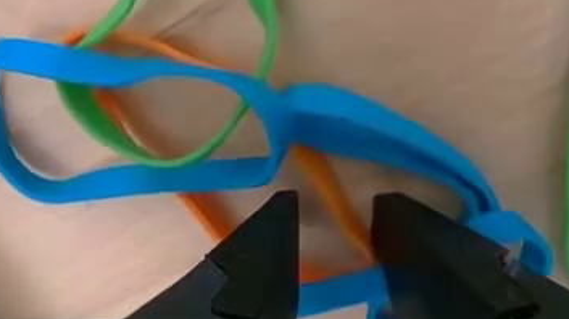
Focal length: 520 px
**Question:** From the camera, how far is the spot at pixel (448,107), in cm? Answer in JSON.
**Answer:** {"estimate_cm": 8.8}

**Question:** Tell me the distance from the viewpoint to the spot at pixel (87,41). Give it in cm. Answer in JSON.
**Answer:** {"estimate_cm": 9.5}

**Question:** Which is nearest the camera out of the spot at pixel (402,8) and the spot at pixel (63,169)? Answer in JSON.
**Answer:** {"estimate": "spot at pixel (402,8)"}

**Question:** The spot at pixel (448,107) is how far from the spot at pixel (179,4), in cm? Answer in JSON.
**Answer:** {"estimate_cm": 5.1}

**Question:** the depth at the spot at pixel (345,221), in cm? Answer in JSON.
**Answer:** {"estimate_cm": 9.9}

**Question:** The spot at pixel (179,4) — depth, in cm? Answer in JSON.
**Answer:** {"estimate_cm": 9.2}

